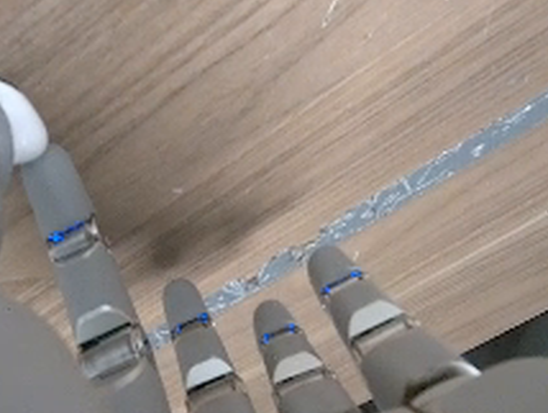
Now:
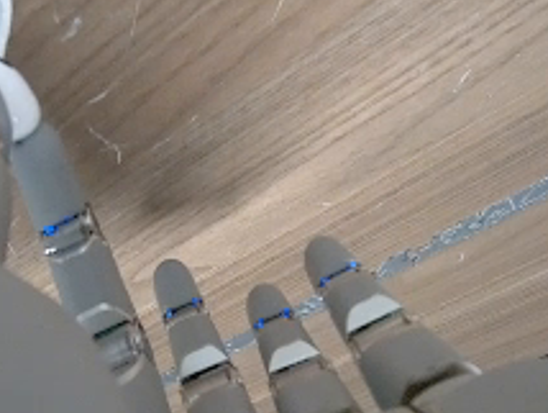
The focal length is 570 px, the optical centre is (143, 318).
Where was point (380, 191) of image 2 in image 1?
[245, 171]
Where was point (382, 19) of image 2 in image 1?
out of view
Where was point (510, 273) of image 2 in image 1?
[412, 271]
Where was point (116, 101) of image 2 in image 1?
out of view
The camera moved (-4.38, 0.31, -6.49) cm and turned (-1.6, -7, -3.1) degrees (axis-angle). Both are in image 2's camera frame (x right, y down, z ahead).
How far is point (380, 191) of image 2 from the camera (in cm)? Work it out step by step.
In image 1: (245, 171)
Lens distortion: small, but non-square pixels can throw off triangulation
Estimated depth ≈ 25.1 cm
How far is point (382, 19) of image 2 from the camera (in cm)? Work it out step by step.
In image 1: out of view, so can't triangulate
Estimated depth ≈ 18.0 cm
